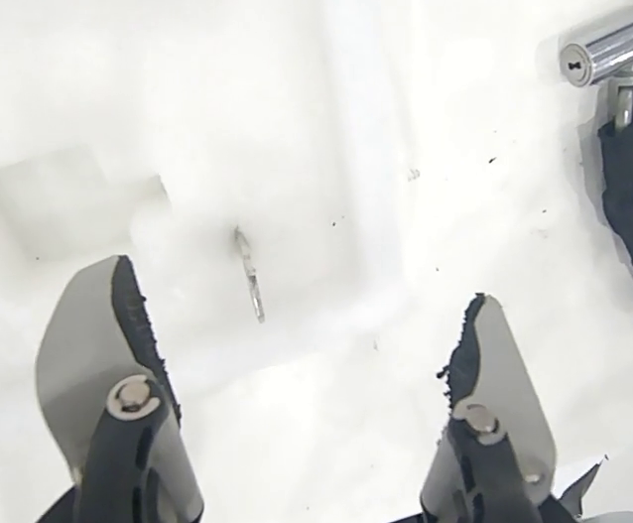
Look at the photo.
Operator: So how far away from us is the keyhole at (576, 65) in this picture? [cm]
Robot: The keyhole at (576, 65) lies at roughly 19 cm from the camera.
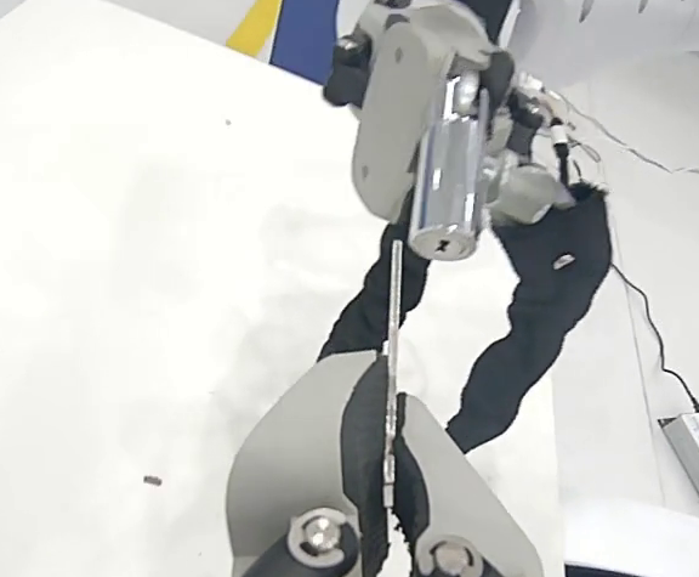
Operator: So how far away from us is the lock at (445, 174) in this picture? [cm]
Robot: The lock at (445, 174) lies at roughly 19 cm from the camera.
